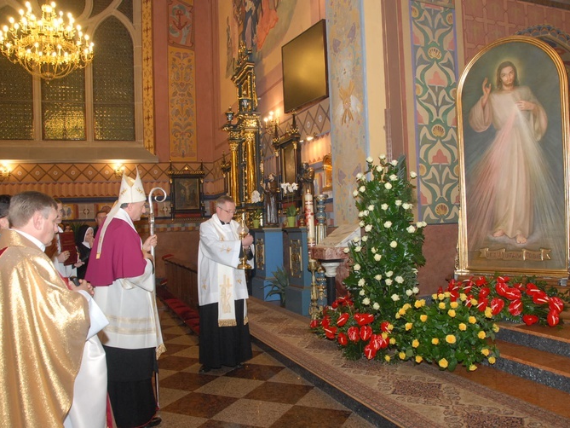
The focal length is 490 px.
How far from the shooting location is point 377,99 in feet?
18.4

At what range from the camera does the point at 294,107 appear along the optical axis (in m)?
8.30

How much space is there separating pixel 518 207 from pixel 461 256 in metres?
0.80

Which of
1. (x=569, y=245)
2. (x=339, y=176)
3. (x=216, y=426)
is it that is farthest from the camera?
(x=339, y=176)

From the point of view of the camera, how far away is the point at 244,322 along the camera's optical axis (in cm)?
494

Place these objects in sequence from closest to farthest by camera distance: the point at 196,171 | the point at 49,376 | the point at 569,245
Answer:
the point at 49,376 < the point at 569,245 < the point at 196,171

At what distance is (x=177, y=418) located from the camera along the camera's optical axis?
3655 millimetres

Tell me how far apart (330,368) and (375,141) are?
2.69 metres

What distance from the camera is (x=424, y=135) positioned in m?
5.67

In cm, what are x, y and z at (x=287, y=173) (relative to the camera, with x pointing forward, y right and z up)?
(862, 5, 72)

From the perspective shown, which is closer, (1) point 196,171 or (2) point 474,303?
(2) point 474,303

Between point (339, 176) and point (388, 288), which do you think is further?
point (339, 176)

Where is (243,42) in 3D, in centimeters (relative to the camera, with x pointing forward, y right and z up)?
(1078, -92, 380)

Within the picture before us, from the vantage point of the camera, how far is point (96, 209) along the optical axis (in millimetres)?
13754

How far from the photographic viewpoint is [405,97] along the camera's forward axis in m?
5.66

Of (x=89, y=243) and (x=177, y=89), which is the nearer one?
(x=89, y=243)

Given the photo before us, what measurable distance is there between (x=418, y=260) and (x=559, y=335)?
1.25 m

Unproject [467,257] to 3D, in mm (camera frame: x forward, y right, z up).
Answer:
(5176, 1945, -468)

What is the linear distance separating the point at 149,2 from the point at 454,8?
35.9 ft

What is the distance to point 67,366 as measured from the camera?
219 cm

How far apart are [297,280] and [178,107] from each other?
9.06 metres

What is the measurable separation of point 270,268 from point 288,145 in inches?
85.3

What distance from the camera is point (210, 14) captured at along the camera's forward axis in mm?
14565
